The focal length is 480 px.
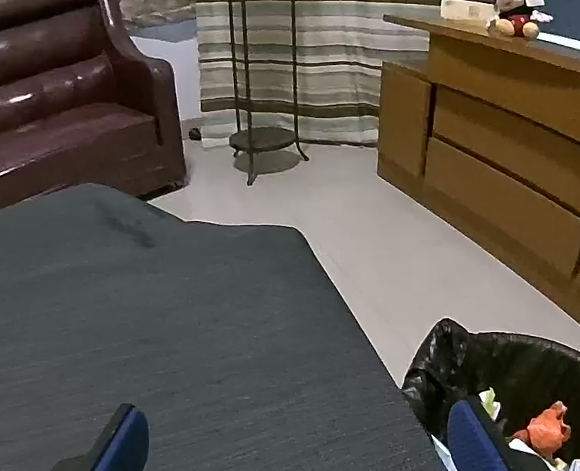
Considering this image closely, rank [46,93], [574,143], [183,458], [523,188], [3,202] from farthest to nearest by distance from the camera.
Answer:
[46,93], [3,202], [523,188], [574,143], [183,458]

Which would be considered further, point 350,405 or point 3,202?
point 3,202

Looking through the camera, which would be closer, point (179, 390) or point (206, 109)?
point (179, 390)

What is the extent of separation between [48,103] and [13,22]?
44.1cm

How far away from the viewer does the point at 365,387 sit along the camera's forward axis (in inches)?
10.19

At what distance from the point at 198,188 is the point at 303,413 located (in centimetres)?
171.2

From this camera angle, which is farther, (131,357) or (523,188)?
(523,188)

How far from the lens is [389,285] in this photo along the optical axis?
130.7 cm

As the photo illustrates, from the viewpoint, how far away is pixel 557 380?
40.8 centimetres

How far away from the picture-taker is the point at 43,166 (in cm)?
149.5

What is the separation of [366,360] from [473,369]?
203mm

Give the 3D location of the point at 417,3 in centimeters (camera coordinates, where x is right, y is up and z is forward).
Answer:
(52.1, 98.4, 176.7)

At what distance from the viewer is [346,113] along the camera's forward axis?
2118 mm

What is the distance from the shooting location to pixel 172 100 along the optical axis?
1711 mm

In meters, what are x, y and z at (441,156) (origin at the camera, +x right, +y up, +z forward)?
(0.497, 0.269, 1.501)

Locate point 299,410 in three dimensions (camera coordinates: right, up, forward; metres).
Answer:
(0.005, -0.095, 0.246)

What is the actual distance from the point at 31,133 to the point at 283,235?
165.4cm

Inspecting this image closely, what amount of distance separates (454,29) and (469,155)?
39.4 centimetres

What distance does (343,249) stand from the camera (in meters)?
1.466

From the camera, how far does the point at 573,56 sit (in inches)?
36.12

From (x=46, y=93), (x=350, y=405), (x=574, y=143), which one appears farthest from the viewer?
(x=46, y=93)

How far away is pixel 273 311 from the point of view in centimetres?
32.1

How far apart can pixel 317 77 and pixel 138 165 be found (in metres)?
0.877
